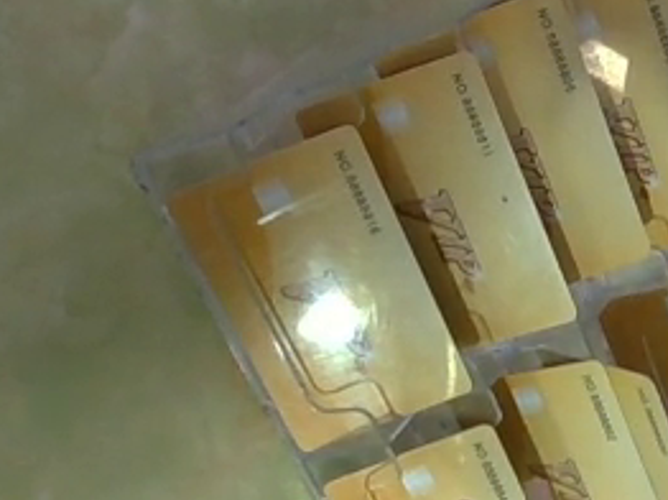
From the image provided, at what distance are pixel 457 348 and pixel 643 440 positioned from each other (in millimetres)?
66

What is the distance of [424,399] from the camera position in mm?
291

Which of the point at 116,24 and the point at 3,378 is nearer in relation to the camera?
the point at 3,378

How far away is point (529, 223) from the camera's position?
27.8cm

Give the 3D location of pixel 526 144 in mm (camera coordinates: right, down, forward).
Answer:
(55, -30, 280)

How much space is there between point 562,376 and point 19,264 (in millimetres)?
154

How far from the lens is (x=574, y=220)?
0.288 m

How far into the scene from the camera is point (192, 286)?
0.284 m

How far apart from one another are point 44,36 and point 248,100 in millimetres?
53

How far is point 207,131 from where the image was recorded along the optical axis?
10.65 inches

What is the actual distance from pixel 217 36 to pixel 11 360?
0.365 ft

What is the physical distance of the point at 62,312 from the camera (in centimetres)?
25.4

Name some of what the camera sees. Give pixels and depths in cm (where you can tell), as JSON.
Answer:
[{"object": "clear tray", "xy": [340, 75]}, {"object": "credit cards", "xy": [467, 197], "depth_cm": 28.0}]

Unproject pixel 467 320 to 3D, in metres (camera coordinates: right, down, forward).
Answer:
(0.040, 0.021, 0.297)

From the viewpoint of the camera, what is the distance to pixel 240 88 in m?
0.305

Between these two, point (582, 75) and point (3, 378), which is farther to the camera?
point (582, 75)

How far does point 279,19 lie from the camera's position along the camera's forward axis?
0.321 m

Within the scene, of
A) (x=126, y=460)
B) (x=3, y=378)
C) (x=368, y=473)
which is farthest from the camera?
(x=368, y=473)
